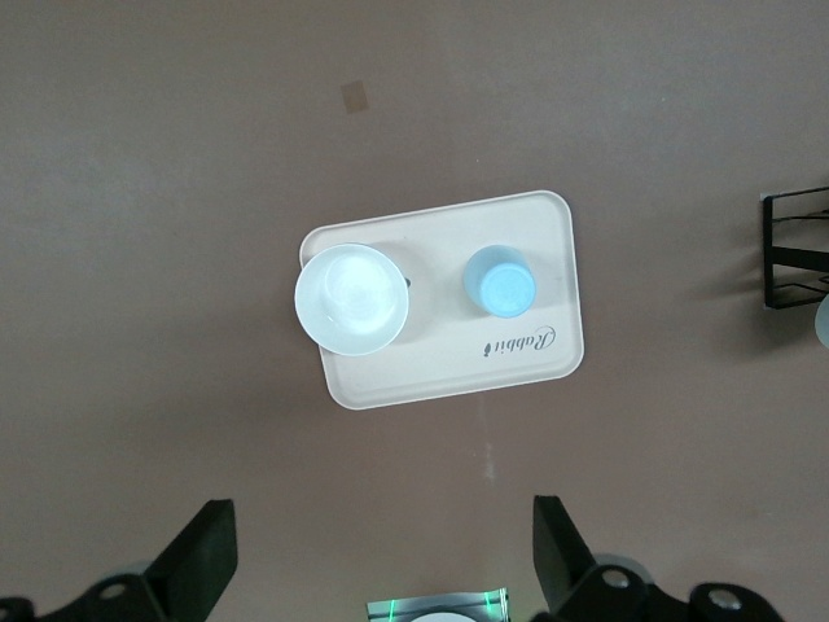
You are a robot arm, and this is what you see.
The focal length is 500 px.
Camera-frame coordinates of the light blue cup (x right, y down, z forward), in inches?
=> (3.1, -1.2, 19.4)
